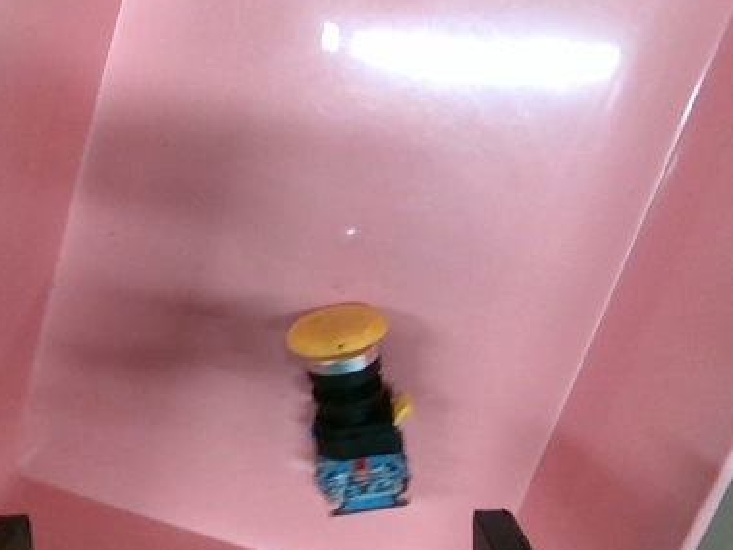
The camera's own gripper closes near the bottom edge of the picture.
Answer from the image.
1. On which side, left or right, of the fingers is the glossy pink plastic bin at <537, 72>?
right
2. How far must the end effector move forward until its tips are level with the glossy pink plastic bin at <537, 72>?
12.7 cm
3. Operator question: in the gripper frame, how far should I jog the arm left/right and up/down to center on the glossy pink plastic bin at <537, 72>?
9.9 cm to the right, then 11.5 cm up
